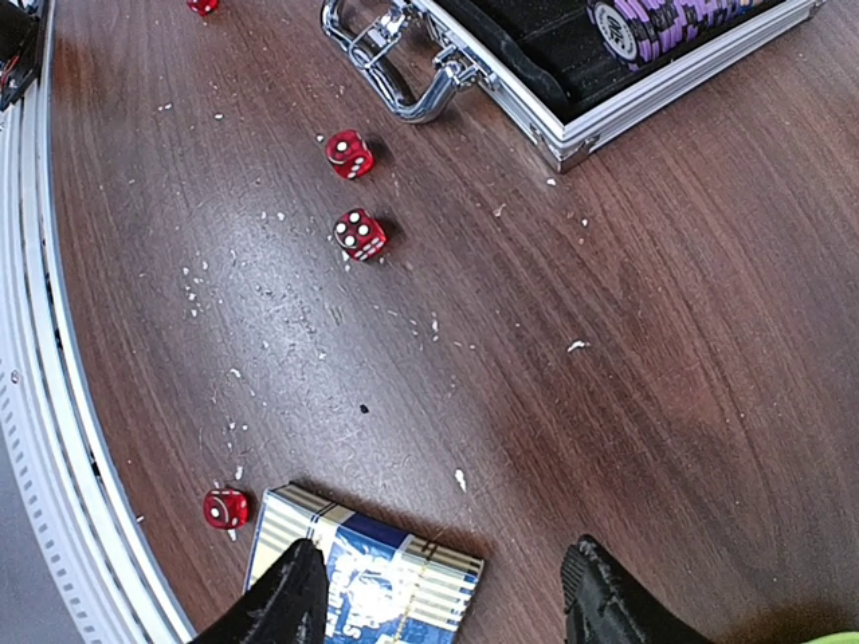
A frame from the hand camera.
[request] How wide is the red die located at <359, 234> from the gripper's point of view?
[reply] 0.8 in
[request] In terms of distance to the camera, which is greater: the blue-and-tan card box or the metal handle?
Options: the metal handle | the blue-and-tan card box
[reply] the metal handle
